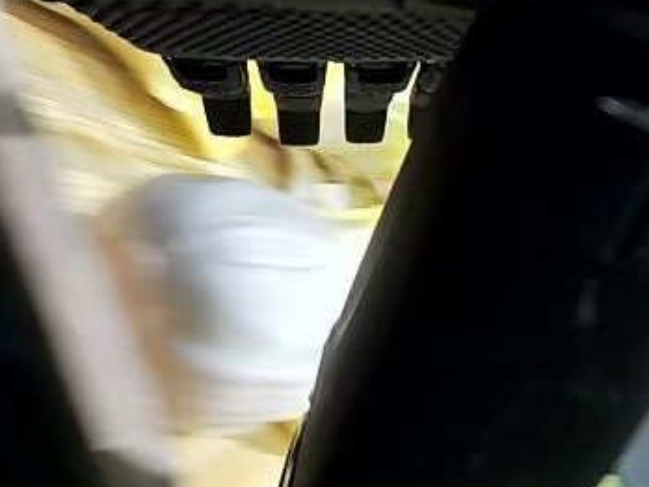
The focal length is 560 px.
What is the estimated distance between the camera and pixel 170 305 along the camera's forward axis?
4.93 inches

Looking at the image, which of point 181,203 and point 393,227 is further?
point 181,203

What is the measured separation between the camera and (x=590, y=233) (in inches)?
1.70

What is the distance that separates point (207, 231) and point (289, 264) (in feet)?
0.074

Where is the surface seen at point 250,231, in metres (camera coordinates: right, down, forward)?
(-0.018, -0.003, 0.138)

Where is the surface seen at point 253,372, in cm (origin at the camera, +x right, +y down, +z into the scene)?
(-1.6, 2.9, 13.2)

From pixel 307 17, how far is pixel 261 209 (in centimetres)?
8.0

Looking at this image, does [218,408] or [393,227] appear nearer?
[393,227]

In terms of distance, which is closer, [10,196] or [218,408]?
[10,196]

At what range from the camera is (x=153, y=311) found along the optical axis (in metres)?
0.124

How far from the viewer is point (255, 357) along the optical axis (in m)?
0.132

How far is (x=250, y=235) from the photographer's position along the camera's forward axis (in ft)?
0.453

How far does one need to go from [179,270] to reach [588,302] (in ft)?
0.318

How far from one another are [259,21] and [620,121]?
0.046m

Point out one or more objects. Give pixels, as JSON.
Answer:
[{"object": "pale cabbage", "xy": [216, 307]}]

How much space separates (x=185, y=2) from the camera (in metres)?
0.067

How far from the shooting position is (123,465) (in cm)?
9.4

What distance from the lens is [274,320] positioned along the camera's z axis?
0.135 m
